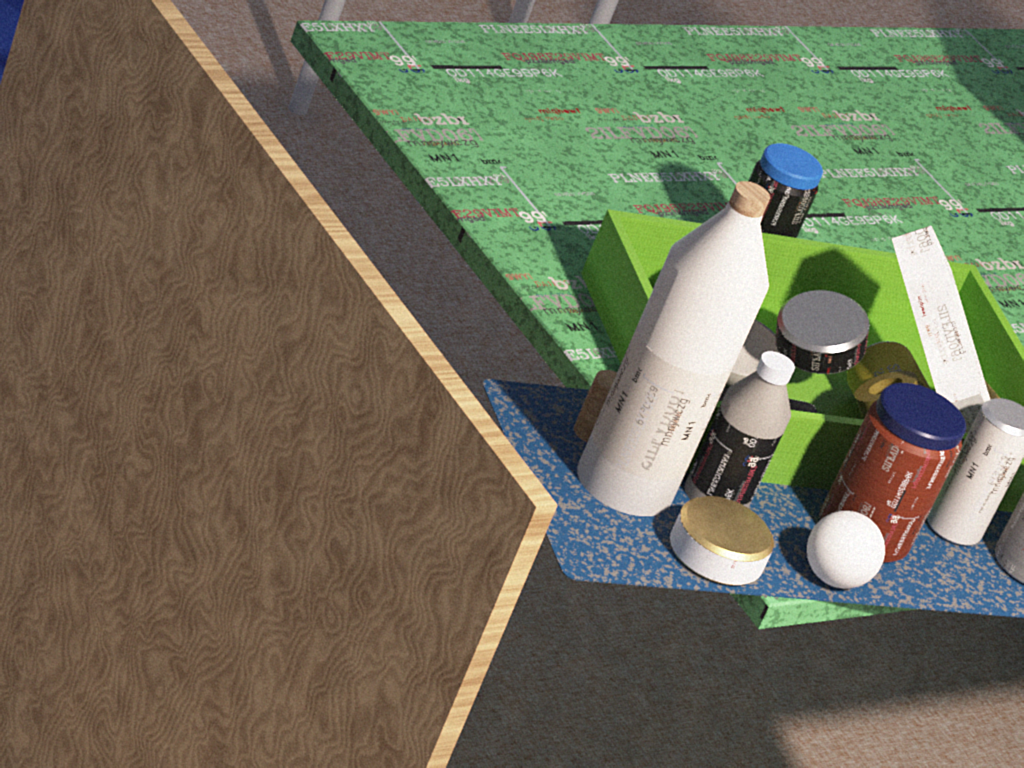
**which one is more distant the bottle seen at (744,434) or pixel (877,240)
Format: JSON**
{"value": "pixel (877,240)"}

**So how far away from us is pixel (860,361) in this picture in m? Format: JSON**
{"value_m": 3.08}

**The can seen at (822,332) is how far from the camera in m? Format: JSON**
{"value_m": 3.04}

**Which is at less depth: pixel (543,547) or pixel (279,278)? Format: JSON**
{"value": "pixel (279,278)"}

